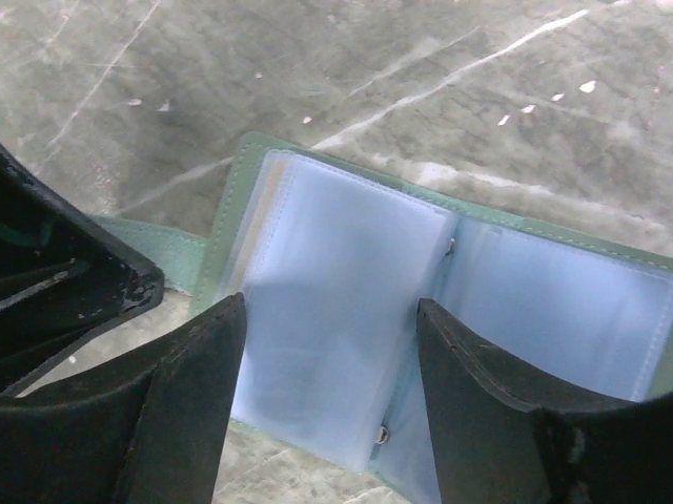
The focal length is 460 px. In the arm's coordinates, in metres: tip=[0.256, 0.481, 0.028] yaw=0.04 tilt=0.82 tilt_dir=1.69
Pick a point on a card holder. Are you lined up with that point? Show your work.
Card holder: pixel (556, 310)
Spot straight below the gripper: (331, 304)
Gap right in the image ≈ 0.067 m
Gap up in the image ≈ 0.002 m
Image right, in the arm's axes = (cos(yaw), sin(yaw)) = (cos(0.04), sin(0.04)) = (0.999, 0.040)
Image up, in the arm's axes = (-sin(yaw), cos(yaw)) = (-0.040, 0.999)
Move = gap right × image right + gap up × image up = 0.067 × (0.999, 0.040) + 0.002 × (-0.040, 0.999) = (0.067, 0.005) m
New position = tip + move = (0.256, 0.481) + (0.067, 0.005) = (0.323, 0.486) m
Length of the move = √(0.067² + 0.005²) = 0.067 m
Lined up (within 0.02 m)? 0.067 ≥ 0.02, so no
